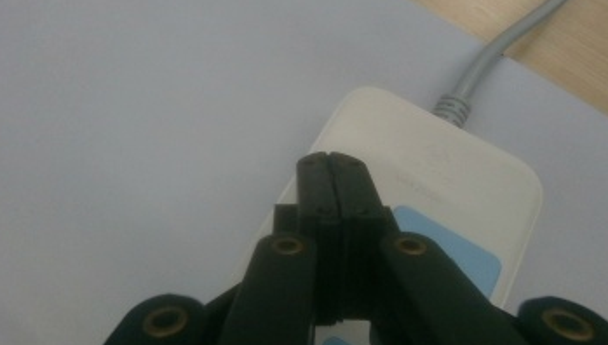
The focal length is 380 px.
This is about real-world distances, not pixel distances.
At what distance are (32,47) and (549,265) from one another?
231 millimetres

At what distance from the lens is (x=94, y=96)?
0.509 feet

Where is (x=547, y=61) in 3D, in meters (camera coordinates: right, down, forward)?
(0.129, -0.059, 0.201)

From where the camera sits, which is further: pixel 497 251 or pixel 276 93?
pixel 276 93

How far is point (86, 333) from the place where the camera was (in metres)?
0.129

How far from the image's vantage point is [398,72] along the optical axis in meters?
0.167

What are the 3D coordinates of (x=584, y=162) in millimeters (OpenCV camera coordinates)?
(116, -4, 159)

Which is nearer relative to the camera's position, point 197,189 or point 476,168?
point 476,168

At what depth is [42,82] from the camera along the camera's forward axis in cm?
15.6

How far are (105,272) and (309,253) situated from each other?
0.100m

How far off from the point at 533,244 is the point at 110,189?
164mm

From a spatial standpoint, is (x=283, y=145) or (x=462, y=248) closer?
(x=462, y=248)

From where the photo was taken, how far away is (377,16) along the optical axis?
0.578 feet

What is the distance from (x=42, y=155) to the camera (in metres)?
0.147

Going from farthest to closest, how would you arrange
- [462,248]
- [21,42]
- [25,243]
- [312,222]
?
[21,42], [25,243], [462,248], [312,222]

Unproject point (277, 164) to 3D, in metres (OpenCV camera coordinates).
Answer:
(-0.010, -0.003, 0.151)

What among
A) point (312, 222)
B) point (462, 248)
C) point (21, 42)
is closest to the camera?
point (312, 222)

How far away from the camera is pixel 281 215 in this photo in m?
0.089

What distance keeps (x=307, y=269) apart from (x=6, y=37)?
180 millimetres

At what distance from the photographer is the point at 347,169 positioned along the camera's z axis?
0.312 ft

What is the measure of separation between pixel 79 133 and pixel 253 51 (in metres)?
0.080

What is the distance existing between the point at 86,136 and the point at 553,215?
189 millimetres

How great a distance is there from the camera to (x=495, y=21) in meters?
0.211
